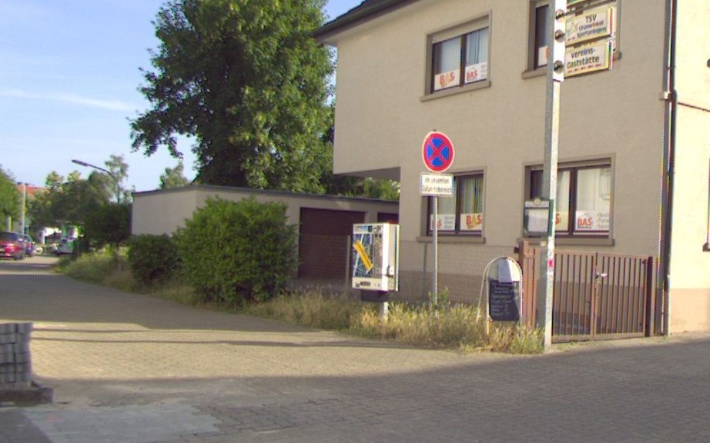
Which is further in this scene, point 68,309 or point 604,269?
point 68,309

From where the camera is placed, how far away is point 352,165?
2077 cm

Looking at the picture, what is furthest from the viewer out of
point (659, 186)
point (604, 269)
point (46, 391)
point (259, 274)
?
point (259, 274)

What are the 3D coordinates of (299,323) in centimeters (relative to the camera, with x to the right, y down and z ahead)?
(-93, 169, 1332)

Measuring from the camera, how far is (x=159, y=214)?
80.8 ft

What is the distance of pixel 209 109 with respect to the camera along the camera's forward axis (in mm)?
34333

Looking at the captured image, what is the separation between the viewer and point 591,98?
44.5 ft

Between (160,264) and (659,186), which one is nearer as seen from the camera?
(659,186)

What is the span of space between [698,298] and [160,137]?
27021 mm

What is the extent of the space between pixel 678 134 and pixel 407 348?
235 inches

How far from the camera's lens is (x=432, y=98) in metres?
17.8

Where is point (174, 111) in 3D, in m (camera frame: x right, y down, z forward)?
(-7.08, -4.20, 32.24)

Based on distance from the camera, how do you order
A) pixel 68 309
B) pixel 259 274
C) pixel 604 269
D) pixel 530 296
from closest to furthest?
pixel 530 296
pixel 604 269
pixel 68 309
pixel 259 274

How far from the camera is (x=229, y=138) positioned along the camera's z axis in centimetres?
2984

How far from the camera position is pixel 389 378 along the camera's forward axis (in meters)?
8.22

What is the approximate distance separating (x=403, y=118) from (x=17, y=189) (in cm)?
3942

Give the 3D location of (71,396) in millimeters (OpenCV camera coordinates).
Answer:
(-2479, 1502, 7153)

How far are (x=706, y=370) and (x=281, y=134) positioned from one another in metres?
25.3

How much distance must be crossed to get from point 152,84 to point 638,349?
27.3 meters

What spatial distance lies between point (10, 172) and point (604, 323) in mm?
46589

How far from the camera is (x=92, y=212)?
115 ft

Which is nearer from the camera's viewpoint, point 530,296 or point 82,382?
point 82,382

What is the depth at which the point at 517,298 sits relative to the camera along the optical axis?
10.4 metres
